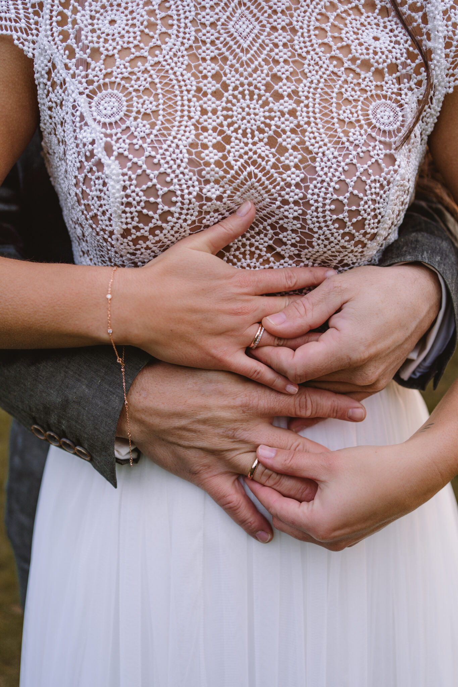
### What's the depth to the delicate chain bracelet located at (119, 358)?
The distance from the camera to the delicate chain bracelet located at (119, 358) is 53.0 cm.

